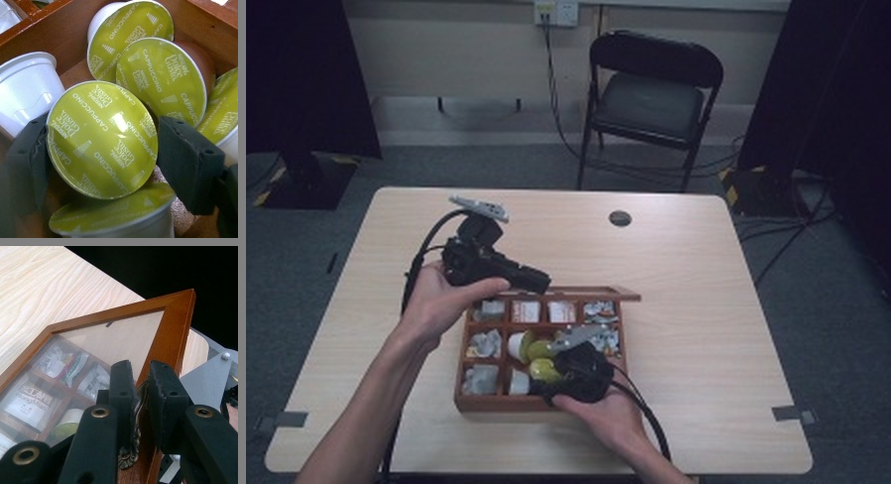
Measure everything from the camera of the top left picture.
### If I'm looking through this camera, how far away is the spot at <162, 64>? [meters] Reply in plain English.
Relative to the camera, the spot at <162, 64> sits at a depth of 0.103 m.

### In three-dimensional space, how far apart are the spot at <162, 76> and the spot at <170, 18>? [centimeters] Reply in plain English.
The distance from the spot at <162, 76> to the spot at <170, 18> is 4.1 cm.

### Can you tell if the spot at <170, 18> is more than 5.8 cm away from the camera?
yes

